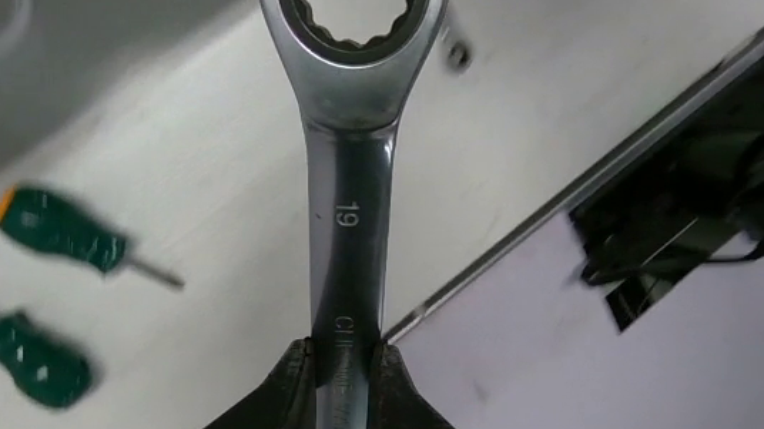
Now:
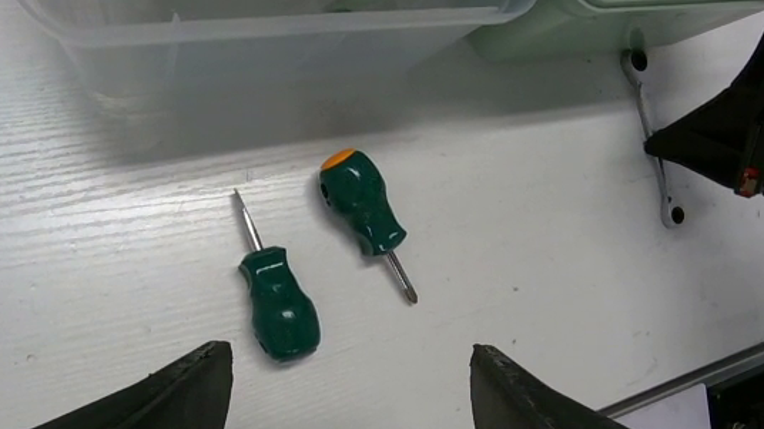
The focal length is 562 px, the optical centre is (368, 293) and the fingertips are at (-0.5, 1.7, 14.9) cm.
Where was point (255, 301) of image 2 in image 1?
[11, 372]
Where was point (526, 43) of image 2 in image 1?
out of view
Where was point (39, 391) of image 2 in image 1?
out of view
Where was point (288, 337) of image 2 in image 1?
[54, 390]
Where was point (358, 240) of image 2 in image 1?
[86, 262]
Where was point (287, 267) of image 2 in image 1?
[24, 328]
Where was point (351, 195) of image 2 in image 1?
[41, 237]
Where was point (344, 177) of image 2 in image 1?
[22, 225]
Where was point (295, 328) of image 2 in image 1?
[54, 383]
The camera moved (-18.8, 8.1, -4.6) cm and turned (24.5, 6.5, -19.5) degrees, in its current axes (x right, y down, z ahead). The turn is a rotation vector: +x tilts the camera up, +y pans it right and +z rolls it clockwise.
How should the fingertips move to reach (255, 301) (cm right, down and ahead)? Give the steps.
In image 1: (11, 372)
Lens distortion: small
Without the rotation = (11, 372) rotated by (-24.5, -6.5, 19.5) degrees = (-190, 489)
Parallax in x = -190 - 255 = -445 px
Pixels from centre = -190 - 368 = -558 px
Depth = (focal length · move right - pixels from centre · move ahead) / parallax = (562 · (-18.8) - (-558) · (-4.6)) / (-445) = (-10565.6 - 2566.8) / (-445) = -13132.4 / (-445) = 29.5 cm
Right of the camera = (x - centre x) · depth / focal length = (255 - 368) · 29.5 / 562 = -5.9 cm
Down from the camera = (y - centre y) · depth / focal length = (301 - 293) · 29.5 / 562 = 0.4 cm
From the fingertips = (right, down, depth) - fingertips = (-5.9, 0.4, 29.5) - (-0.5, 1.7, 14.9) = (-5.4, -1.3, 14.6) cm
Would the fingertips close on that exact spot? no
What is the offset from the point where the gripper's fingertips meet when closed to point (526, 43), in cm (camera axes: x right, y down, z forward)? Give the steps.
In image 1: out of view, so can't triangulate
Estimated depth ≈ 33.3 cm
Right of the camera ≈ 9.5 cm
Down from the camera ≈ -15.0 cm
From the fingertips = (right, down, depth) - fingertips = (9.5, -15.0, 33.3) - (-0.5, 1.7, 14.9) = (10.0, -16.7, 18.4) cm
Would the fingertips close on that exact spot? no
